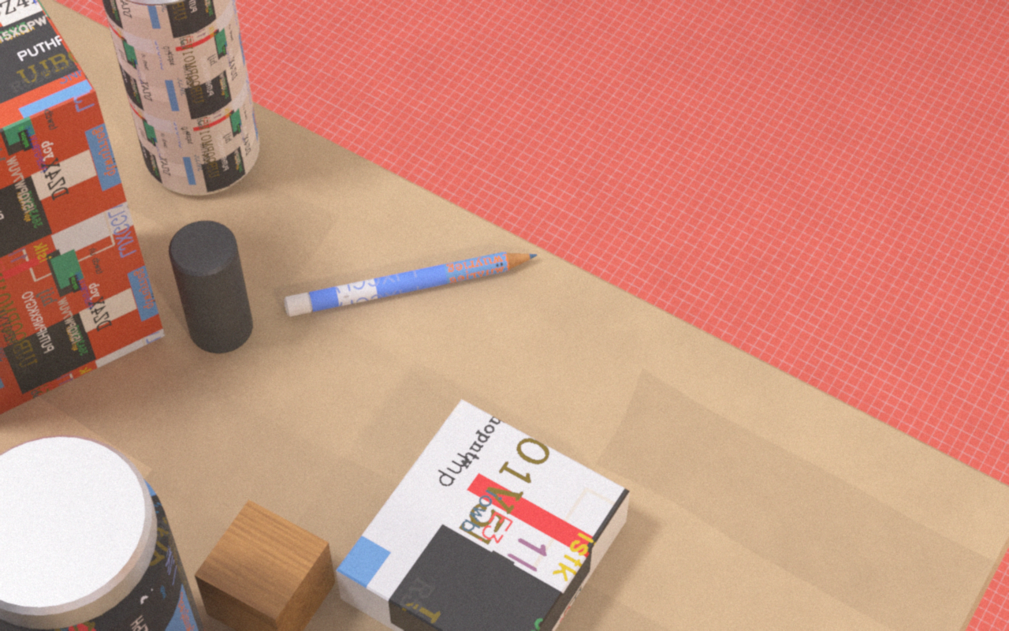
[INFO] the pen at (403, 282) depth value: 79.8 centimeters.
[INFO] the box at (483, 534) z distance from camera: 71.1 centimeters.
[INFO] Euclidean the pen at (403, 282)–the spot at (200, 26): 14.1 centimeters.
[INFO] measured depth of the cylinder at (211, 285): 74.3 centimeters.
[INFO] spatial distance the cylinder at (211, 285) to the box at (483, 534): 15.0 centimeters.
